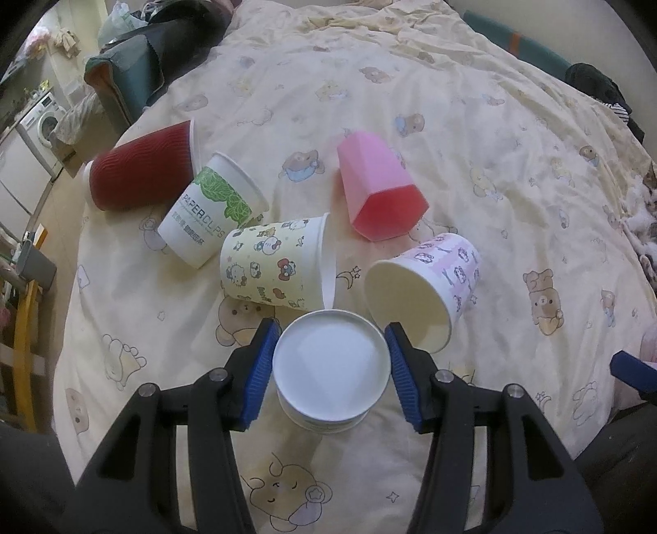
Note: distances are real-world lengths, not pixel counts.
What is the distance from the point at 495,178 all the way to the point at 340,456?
33.7 centimetres

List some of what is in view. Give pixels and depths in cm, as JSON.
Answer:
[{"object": "white paper cup", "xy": [331, 372], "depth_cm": 9.0}]

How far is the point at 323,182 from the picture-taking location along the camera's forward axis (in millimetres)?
247

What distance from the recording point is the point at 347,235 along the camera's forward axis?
8.64 inches

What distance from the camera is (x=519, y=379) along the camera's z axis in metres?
0.152

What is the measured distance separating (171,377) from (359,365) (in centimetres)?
15.8

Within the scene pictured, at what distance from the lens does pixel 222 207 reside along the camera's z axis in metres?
0.178

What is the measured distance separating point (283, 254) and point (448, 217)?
0.174 metres

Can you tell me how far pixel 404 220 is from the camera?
8.07 inches

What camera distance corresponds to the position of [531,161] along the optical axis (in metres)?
0.272

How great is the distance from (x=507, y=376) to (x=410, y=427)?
0.094 meters

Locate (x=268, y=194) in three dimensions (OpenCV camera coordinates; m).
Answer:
(-0.061, -0.070, 0.243)

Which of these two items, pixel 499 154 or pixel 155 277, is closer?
pixel 155 277

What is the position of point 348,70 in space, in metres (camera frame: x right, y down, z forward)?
(0.036, -0.371, 0.380)

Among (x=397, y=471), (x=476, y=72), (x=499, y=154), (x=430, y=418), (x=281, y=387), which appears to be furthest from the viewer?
(x=476, y=72)

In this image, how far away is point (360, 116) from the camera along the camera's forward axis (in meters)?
0.306

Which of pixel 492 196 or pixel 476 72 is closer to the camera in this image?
pixel 492 196

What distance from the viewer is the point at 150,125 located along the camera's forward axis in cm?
26.1
